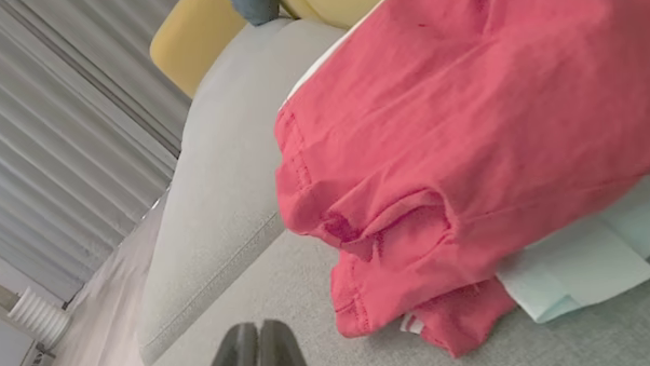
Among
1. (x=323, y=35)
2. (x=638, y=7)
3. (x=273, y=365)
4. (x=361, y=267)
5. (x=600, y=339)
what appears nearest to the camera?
(x=273, y=365)

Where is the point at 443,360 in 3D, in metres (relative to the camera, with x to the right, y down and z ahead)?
(0.048, 0.071, 0.214)

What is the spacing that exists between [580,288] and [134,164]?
393.3cm

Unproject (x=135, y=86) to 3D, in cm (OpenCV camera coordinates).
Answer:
(-128.8, -65.3, 369.8)

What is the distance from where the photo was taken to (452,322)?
21.0 cm

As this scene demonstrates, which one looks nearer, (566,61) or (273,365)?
(273,365)

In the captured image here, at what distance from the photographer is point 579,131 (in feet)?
0.58

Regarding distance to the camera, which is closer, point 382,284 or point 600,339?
point 600,339

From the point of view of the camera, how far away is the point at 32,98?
3593mm

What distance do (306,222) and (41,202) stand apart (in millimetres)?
4115

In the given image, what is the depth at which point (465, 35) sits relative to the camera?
260 millimetres

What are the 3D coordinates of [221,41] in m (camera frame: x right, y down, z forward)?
(-0.528, -0.704, 2.852)

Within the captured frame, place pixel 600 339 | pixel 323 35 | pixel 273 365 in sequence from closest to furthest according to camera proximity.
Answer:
pixel 273 365 → pixel 600 339 → pixel 323 35

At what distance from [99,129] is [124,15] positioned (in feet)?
2.48

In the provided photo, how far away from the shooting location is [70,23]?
11.568ft

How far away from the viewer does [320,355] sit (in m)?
0.27

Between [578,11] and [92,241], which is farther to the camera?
[92,241]

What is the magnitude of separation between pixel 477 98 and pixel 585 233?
0.197 feet

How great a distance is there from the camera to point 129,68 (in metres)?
3.66

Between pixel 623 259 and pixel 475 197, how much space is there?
5.4cm

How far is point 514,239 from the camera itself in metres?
0.18

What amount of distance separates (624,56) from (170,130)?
3816mm

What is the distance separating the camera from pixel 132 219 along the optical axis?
393.3 cm
